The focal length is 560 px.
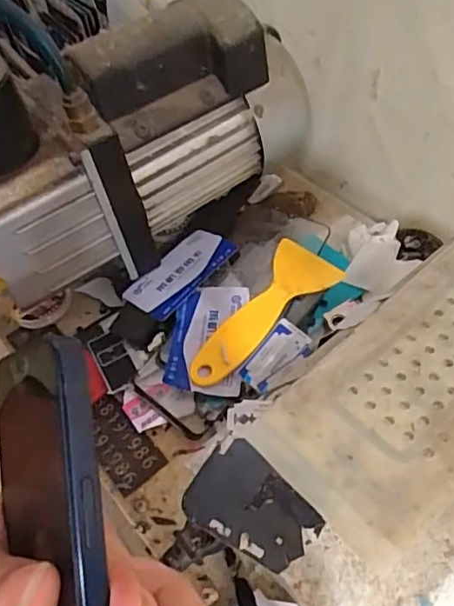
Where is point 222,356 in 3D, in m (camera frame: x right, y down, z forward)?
(-0.003, 0.037, 0.383)

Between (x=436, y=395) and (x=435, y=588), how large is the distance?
85mm

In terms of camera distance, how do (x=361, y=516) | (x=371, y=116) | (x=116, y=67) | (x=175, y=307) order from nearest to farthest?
(x=361, y=516)
(x=116, y=67)
(x=175, y=307)
(x=371, y=116)

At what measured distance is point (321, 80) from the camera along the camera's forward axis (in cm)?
54.6

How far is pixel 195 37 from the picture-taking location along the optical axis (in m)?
0.37

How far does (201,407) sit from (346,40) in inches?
13.84

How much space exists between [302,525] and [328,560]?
0.02m

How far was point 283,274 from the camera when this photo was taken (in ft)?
1.37

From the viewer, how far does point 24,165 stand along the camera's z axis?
351 mm

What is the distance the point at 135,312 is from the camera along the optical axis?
43.0 centimetres

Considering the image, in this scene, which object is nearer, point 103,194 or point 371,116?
point 103,194

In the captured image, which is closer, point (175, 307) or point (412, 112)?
point (175, 307)

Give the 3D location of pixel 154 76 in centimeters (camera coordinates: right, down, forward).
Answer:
(-4.8, -15.1, 37.8)

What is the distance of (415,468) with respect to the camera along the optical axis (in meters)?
0.22

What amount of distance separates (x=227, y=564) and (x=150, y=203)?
24.4cm

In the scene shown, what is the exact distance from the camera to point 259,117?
0.42 metres

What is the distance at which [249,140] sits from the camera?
1.425ft

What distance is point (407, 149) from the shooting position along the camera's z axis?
49.4cm

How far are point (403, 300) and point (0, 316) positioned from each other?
1.130 feet

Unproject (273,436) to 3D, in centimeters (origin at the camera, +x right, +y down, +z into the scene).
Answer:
(2.0, 5.7, 23.6)

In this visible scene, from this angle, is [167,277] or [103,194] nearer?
[103,194]

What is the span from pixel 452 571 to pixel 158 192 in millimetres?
298

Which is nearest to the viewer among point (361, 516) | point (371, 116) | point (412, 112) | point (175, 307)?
point (361, 516)
